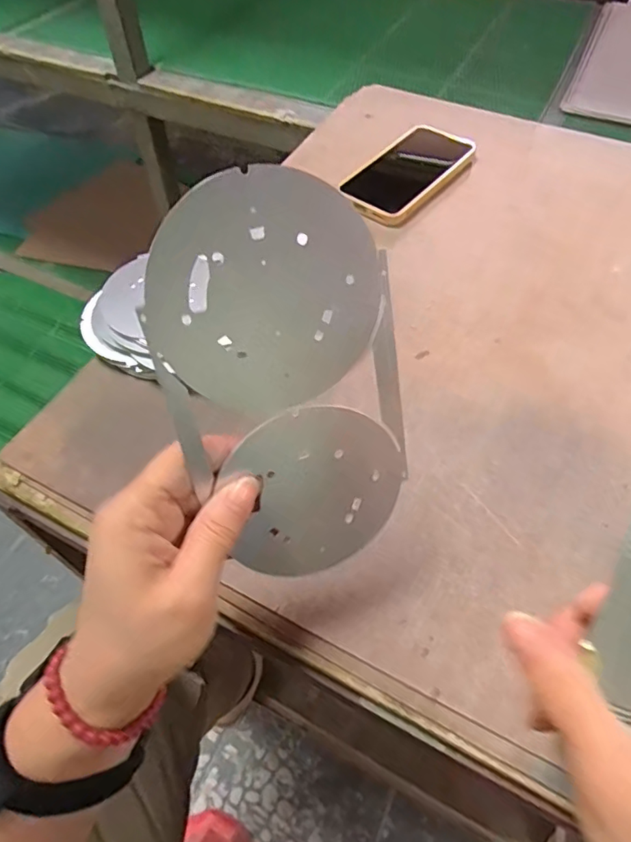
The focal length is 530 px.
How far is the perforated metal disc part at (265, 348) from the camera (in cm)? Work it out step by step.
Endpoints: (252, 163), (298, 576)
Real size ~ 18.4 cm
Apparent size = sqrt((298 - 252)**2 + (576 - 163)**2) = 416 px
Depth = focal length * real size / apparent size = 530 * 18.4 / 416 = 23.4 cm
